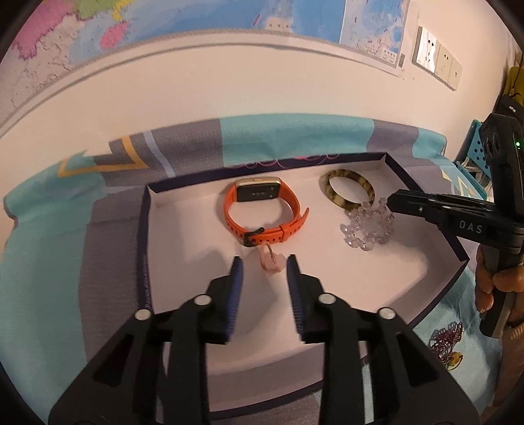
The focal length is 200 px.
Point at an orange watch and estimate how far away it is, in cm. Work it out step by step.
Position in the image: (253, 188)
Endpoints: (234, 182), (287, 239)
Size in pixels = √((287 − 234)² + (239 − 182)²) = 78 px
Physical size ≈ 6.7 cm
Depth = focal length × physical size ÷ size in pixels = 200 × 6.7 ÷ 78 = 17.2 cm
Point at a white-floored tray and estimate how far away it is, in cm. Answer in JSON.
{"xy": [264, 363], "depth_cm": 10.5}
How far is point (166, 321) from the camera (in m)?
0.068
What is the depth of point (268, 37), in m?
0.168
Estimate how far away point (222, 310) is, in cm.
7.4
